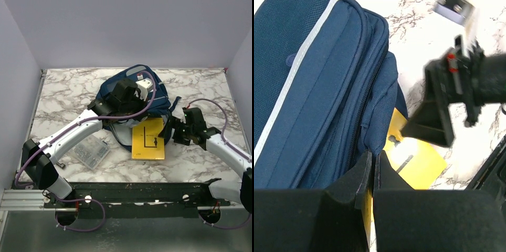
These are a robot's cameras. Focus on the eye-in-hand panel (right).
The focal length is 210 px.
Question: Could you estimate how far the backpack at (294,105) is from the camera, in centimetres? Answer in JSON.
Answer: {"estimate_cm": 16.4}

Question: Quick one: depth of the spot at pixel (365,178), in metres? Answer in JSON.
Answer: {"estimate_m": 0.094}

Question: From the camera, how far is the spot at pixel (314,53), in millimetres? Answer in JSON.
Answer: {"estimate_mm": 171}

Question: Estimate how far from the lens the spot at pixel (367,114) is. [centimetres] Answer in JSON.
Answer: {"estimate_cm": 14.5}

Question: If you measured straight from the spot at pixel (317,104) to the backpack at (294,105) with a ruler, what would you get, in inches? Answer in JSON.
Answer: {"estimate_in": 0.9}

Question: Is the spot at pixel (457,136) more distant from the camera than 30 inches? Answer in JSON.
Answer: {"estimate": false}

